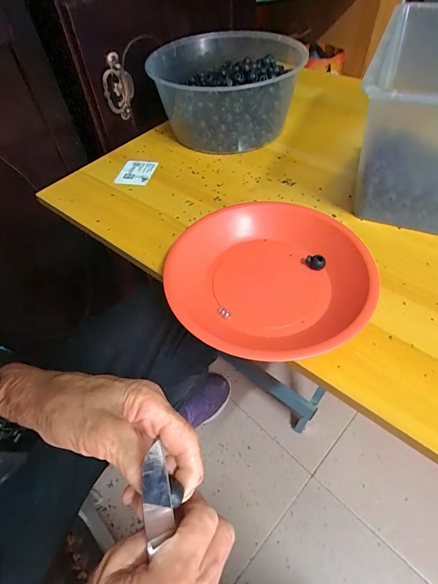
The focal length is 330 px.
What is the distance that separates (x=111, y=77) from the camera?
538 mm

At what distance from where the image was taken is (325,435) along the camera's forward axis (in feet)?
2.341

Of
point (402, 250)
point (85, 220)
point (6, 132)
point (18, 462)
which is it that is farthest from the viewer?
point (6, 132)

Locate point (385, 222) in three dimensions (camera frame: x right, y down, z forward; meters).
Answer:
(0.194, -0.081, 0.384)

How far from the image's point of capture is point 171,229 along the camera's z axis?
402 millimetres

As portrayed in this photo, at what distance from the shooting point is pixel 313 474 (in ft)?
2.177

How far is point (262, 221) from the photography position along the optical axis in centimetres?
37.7

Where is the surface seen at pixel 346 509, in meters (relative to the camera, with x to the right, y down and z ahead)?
(0.243, 0.413, 0.627)

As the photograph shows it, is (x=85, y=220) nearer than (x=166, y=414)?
No

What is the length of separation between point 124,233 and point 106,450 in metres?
0.274

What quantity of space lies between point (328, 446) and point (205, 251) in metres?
0.556

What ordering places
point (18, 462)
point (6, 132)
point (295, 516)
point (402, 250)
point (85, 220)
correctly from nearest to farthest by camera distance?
point (18, 462)
point (402, 250)
point (85, 220)
point (6, 132)
point (295, 516)

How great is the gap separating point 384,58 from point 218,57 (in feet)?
0.871

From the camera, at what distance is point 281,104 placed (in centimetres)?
47.2

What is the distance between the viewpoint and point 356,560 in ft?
1.909

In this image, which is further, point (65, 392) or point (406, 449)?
point (406, 449)

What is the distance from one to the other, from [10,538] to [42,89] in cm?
59.3

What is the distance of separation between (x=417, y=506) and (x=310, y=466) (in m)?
0.203

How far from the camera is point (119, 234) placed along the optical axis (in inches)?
16.18

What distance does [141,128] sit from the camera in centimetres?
60.8

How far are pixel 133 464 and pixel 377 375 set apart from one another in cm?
20.2

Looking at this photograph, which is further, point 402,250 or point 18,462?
point 402,250

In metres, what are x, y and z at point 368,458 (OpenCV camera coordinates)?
(0.309, 0.344, 0.681)
